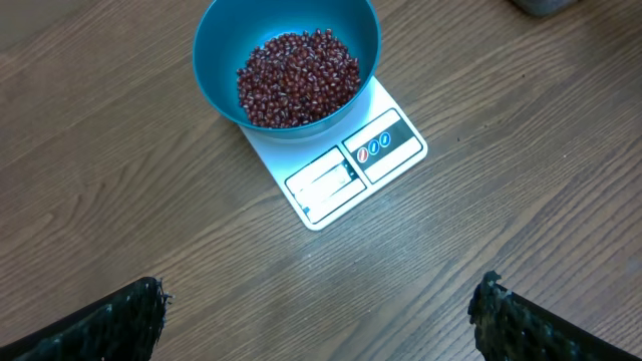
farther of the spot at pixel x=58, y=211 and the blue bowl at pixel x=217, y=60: the spot at pixel x=58, y=211
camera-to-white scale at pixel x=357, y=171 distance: 341 mm
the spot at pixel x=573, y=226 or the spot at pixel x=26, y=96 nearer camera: the spot at pixel x=573, y=226
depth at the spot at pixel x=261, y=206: 359 mm
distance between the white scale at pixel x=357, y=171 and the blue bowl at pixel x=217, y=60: 179 mm
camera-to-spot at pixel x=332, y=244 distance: 342 mm
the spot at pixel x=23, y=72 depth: 436 mm
